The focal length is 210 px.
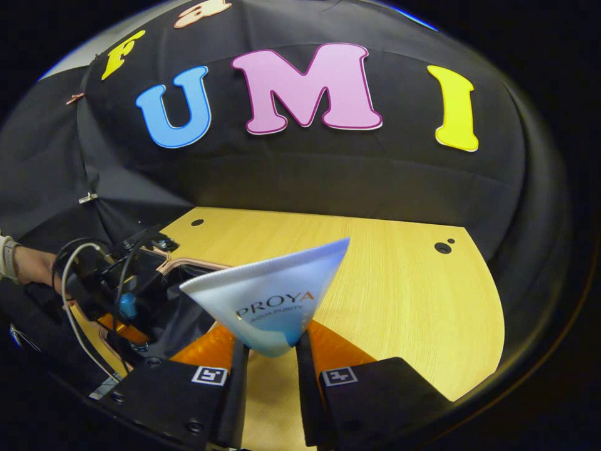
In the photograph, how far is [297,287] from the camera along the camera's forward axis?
0.08 metres

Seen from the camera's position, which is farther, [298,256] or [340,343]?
[340,343]

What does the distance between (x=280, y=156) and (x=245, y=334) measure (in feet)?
1.84

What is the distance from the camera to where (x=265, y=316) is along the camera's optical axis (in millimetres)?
80

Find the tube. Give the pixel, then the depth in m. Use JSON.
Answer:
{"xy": [268, 300], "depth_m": 0.077}

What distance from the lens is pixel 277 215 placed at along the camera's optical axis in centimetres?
70.4

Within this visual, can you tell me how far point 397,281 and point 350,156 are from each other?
383mm

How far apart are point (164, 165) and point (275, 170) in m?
0.48

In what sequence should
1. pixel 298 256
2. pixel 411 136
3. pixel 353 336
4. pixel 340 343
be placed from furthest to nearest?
pixel 411 136 > pixel 353 336 > pixel 340 343 > pixel 298 256

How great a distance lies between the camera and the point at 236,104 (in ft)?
1.52

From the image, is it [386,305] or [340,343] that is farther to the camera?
[386,305]

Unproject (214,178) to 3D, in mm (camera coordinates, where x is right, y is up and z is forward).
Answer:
(-306, 198, 661)

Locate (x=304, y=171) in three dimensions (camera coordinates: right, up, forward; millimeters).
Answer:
(16, 183, 584)

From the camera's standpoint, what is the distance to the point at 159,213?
0.78m

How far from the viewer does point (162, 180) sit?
2.307ft

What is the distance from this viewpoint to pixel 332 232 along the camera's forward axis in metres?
0.59

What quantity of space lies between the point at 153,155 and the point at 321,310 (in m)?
0.86

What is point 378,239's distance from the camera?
21.66 inches
